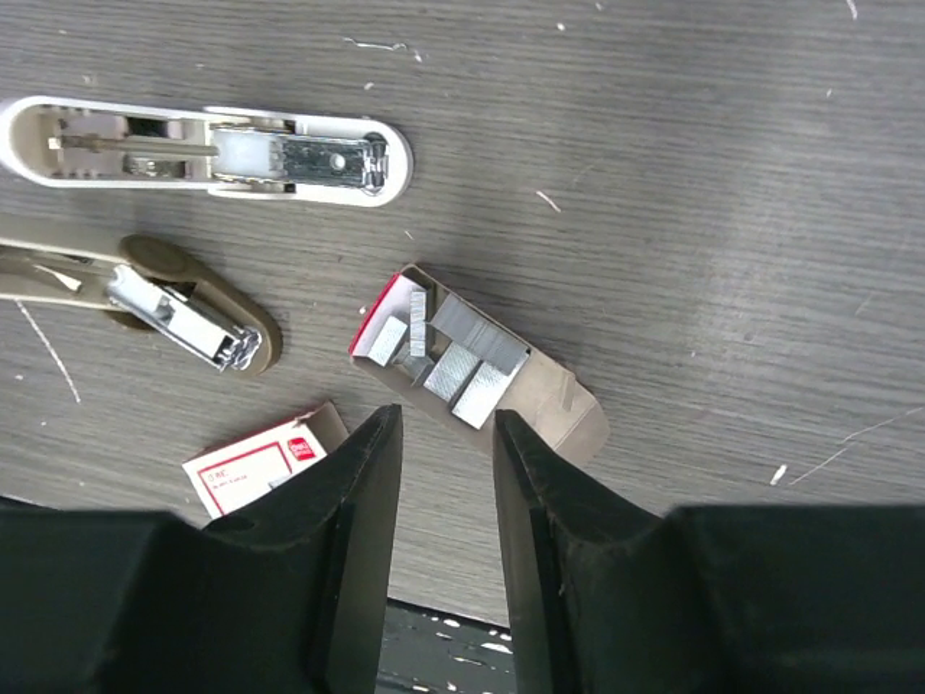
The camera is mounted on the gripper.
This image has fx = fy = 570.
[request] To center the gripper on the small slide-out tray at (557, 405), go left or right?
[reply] Right.
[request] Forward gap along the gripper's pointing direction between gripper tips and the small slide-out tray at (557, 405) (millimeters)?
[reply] Something like 32 mm.
